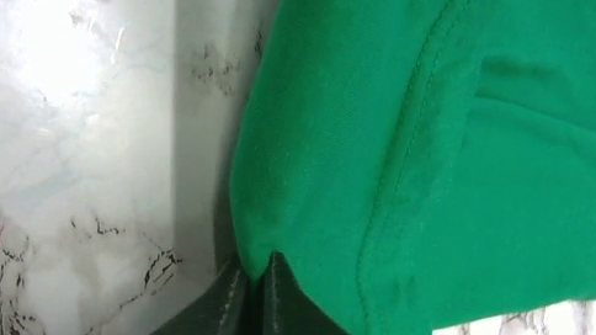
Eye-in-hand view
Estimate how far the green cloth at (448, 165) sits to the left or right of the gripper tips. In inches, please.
3.0 in right, more or less.
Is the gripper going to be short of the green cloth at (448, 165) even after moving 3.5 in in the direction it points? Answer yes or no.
No
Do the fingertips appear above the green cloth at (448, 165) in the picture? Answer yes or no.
No.
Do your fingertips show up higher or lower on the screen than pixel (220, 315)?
In the photo, the fingertips appear higher than pixel (220, 315).
